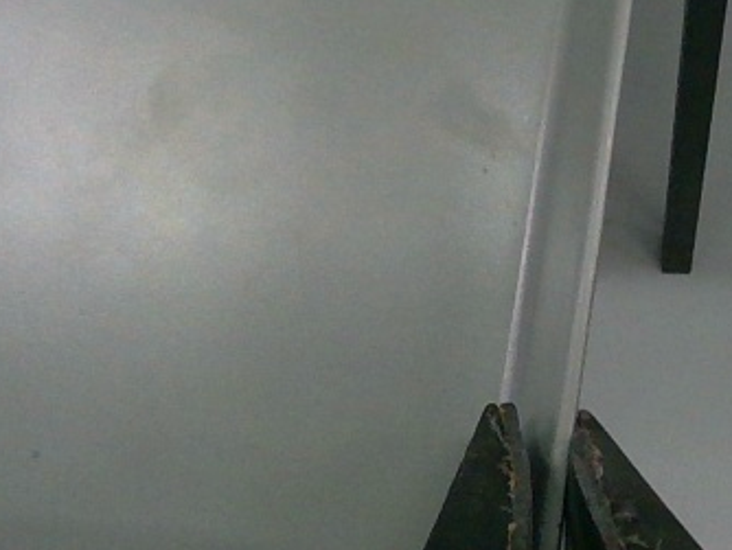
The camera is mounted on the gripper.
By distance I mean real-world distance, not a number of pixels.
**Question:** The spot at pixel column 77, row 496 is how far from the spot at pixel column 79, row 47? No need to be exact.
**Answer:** 7 cm.

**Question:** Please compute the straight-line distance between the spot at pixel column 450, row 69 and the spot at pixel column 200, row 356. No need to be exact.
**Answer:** 5 cm.

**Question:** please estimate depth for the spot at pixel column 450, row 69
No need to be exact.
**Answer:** 12 cm.

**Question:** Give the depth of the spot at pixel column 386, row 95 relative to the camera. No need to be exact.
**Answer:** 12 cm.

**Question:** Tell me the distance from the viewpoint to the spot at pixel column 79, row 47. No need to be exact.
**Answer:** 14 cm.

